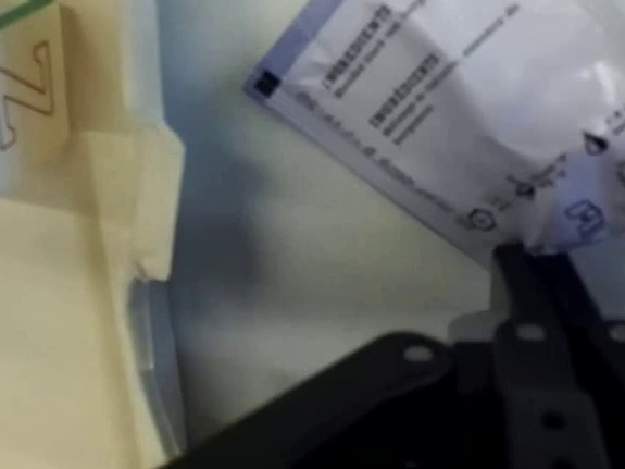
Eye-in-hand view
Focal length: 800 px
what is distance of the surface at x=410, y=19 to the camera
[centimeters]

14.4 centimeters.

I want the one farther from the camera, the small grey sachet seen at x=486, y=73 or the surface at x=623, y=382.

The small grey sachet seen at x=486, y=73.

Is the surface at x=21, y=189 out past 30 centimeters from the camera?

No.

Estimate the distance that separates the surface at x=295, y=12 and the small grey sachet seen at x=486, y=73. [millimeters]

39 millimeters.

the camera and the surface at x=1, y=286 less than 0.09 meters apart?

No.

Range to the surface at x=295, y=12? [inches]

6.1 inches.

